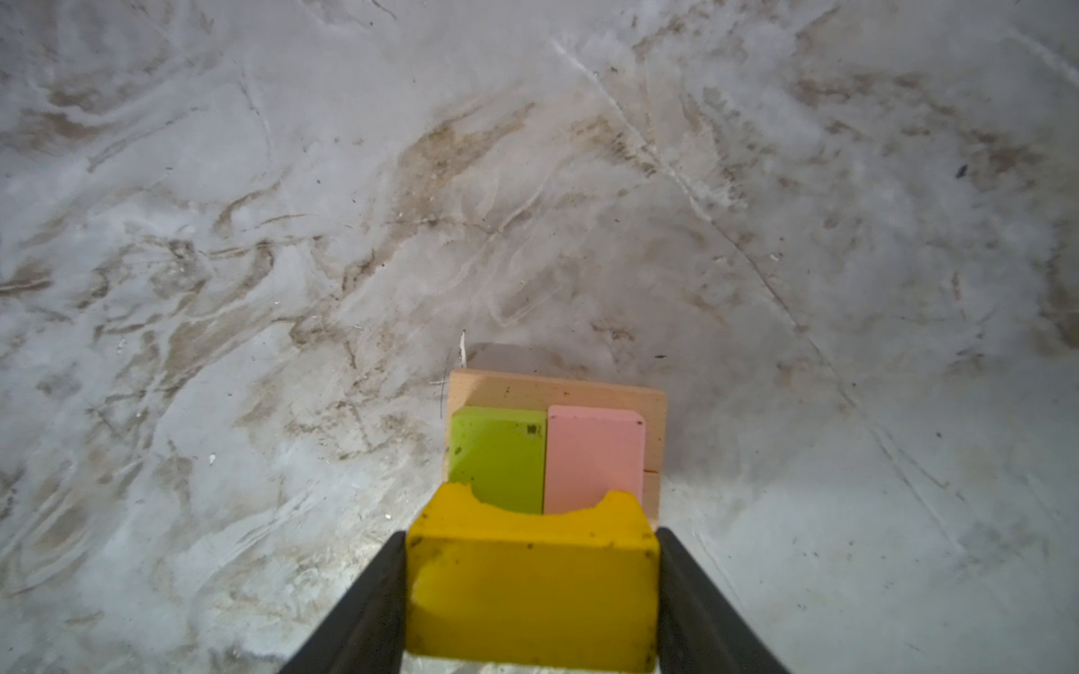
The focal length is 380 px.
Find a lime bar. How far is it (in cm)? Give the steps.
Position in the image: (498, 458)
Edge pixels: (448, 456), (544, 462)
Apparent span = √((544 − 448)² + (462 − 456)²) = 96 px
Actual span ≈ 2.9 cm
Distance from the camera = focal length × actual span / apparent span = 380 × 2.9 / 96 = 11.5 cm
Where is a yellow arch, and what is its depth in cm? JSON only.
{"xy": [531, 596], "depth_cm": 8.3}
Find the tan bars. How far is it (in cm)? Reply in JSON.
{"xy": [555, 391], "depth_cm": 12.9}
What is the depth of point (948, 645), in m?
0.133
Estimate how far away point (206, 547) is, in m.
0.154
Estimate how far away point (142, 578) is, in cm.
15.6
